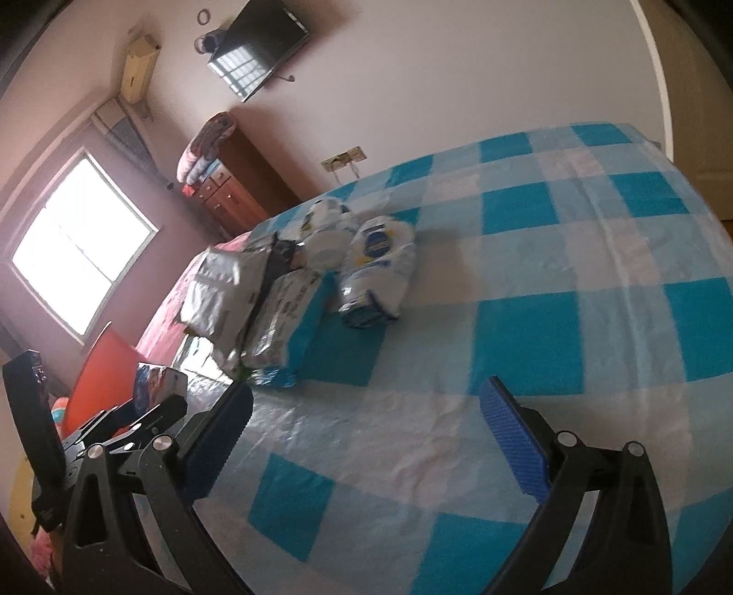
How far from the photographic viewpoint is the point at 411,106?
1.103 m

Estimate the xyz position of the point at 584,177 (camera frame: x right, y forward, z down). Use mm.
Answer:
(174, 162, -101)

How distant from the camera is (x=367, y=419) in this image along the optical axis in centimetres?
14.7

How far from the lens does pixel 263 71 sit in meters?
1.071

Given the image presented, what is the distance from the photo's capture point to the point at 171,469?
55 mm

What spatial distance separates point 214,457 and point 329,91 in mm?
1613

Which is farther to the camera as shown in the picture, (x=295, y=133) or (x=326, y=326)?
(x=295, y=133)

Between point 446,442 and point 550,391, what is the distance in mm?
54

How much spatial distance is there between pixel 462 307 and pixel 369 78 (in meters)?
1.394

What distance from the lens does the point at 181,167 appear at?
162.1 centimetres

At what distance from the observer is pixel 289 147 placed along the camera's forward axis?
1.648m

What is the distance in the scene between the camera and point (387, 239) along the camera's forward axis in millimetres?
209

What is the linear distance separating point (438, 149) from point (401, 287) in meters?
1.369

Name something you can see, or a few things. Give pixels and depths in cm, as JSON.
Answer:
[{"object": "held tissue pack", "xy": [155, 385], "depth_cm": 16.7}]

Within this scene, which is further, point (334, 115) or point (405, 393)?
point (334, 115)

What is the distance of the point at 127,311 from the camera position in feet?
6.426

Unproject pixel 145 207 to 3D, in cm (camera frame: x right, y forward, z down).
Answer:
(-218.4, 199.8, -94.0)

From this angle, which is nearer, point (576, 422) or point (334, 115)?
point (576, 422)
